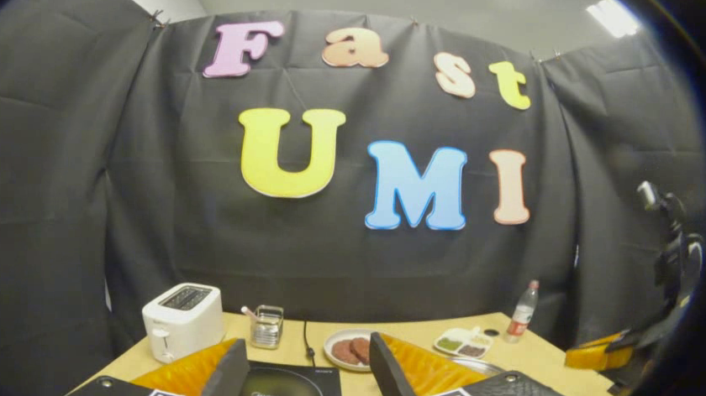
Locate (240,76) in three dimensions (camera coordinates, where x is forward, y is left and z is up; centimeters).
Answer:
(84.4, 39.6, 52.4)

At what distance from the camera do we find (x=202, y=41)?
815 mm

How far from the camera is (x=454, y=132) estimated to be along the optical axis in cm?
98.2

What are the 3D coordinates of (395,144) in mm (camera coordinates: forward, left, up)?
(928, -154, 213)

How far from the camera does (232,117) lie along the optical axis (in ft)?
2.728

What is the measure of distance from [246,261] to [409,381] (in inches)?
32.87

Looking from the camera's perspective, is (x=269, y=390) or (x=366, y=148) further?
(x=366, y=148)

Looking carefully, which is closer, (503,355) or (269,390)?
(269,390)

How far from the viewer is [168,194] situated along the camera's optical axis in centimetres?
77.0

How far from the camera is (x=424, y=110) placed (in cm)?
96.3

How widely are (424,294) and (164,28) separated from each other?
174.0cm

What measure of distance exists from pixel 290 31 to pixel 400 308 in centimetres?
131.3

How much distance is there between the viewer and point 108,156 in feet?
2.229

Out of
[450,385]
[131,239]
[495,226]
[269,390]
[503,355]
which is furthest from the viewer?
[495,226]

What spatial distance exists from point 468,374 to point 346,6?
198.0 cm

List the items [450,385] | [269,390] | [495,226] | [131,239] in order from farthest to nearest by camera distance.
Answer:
[495,226], [131,239], [269,390], [450,385]

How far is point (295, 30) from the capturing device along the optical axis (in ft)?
2.919

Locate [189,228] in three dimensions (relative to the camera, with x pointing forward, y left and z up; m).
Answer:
(0.785, 0.552, -0.117)

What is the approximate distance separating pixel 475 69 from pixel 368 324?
1314 mm

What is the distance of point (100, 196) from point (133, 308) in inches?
19.99

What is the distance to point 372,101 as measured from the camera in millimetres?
926

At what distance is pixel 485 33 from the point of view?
1.245 m

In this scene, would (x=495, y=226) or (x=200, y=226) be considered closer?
(x=200, y=226)
